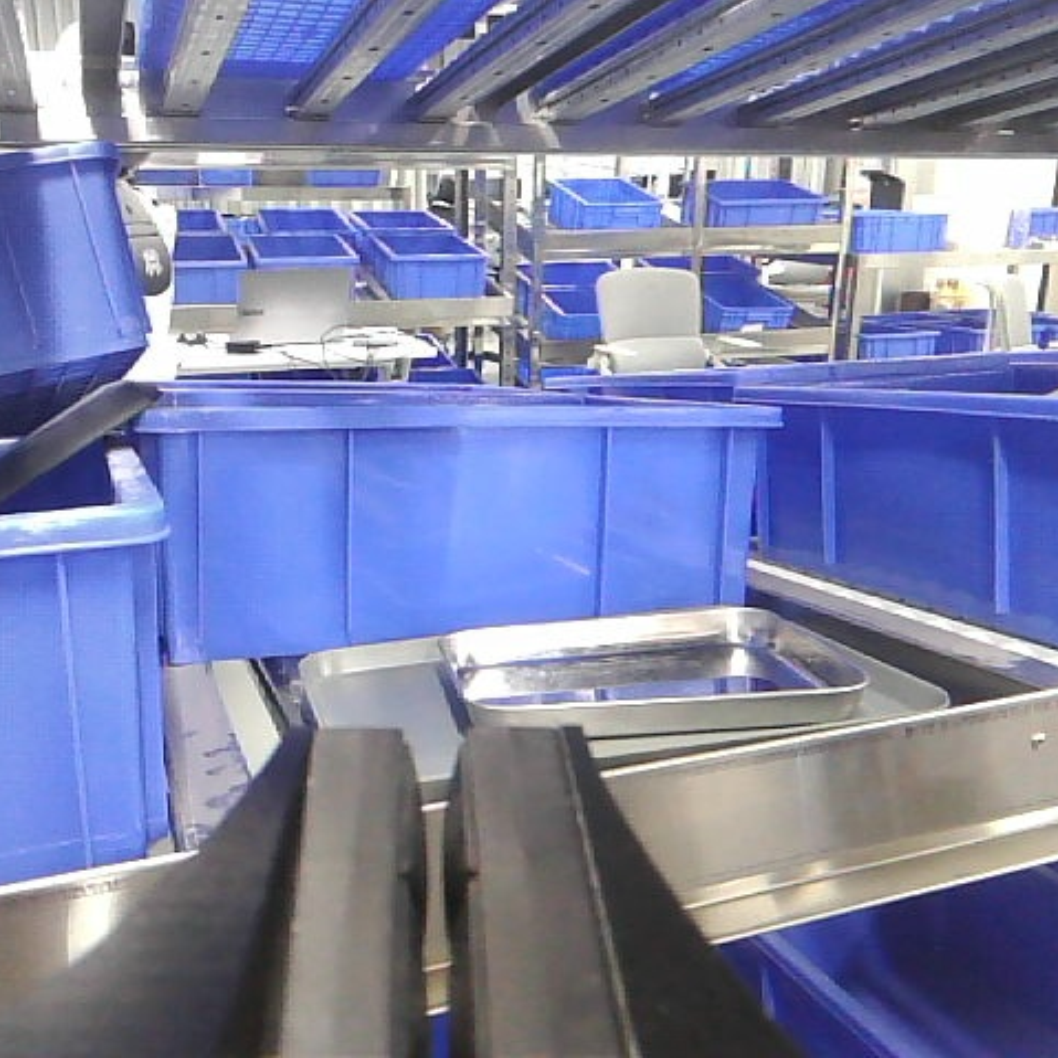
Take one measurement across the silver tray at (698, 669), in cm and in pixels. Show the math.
True span: about 25.0 cm
Opposite edges: (450, 684), (851, 661)
Span in pixels = sqrt((851 - 450)^2 + (684 - 661)^2) = 402 px
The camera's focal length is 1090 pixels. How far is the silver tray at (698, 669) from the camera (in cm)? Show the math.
Distance = focal length * true span / span in pixels = 1090 * 25.0 / 402 = 67.8 cm
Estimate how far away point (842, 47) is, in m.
1.041
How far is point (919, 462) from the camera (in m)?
0.841
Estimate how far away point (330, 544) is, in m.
0.773
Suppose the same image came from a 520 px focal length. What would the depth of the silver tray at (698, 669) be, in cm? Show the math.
Distance = focal length * true span / span in pixels = 520 * 25.0 / 402 = 32.3 cm
